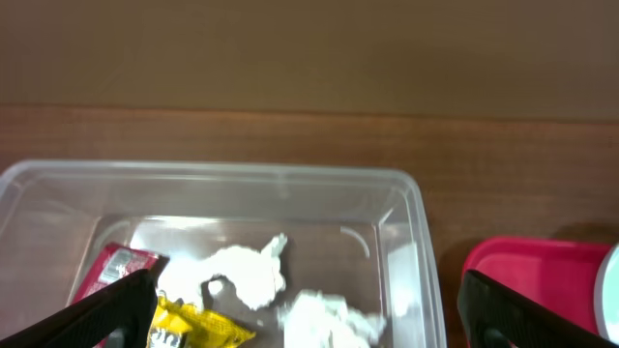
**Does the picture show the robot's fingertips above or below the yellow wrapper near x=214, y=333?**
In the picture, the robot's fingertips are above the yellow wrapper near x=214, y=333.

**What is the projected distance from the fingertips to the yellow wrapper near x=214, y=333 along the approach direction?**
10.6 centimetres.

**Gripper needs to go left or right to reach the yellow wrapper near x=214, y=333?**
I'm going with left.

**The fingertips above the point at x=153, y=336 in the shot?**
Yes.

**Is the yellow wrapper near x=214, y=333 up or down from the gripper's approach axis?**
It's down in the gripper's frame.

